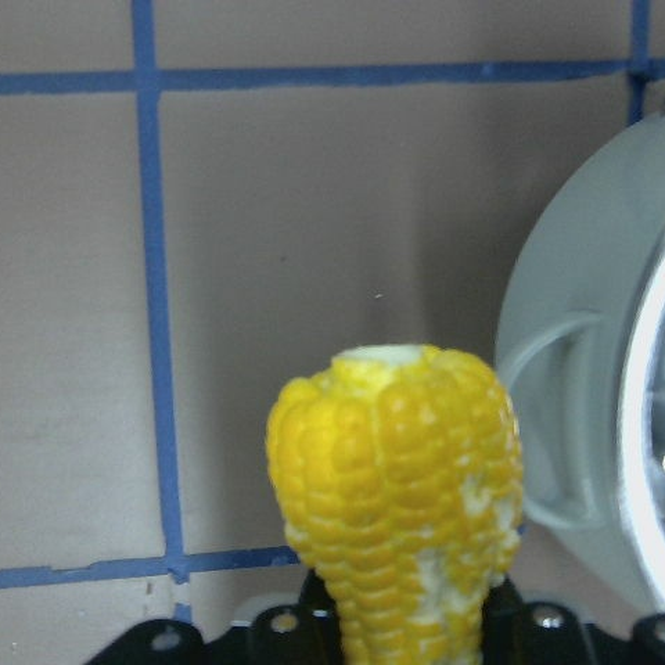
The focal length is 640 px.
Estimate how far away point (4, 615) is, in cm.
34.3
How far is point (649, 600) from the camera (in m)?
0.221
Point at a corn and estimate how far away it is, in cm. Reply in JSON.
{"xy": [399, 484], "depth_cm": 11.5}
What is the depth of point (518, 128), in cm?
34.2
